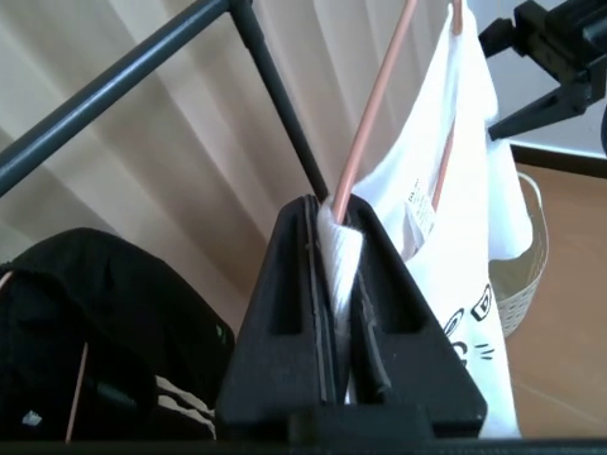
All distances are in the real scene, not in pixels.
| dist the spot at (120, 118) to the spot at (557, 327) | 1.26 meters |
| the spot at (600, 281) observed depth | 1.23 meters |
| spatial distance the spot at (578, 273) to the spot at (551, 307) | 0.14 meters |
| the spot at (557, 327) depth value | 1.19 meters |
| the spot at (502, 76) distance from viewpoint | 1.35 meters |
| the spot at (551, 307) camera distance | 1.23 meters |
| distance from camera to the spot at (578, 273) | 1.26 meters |
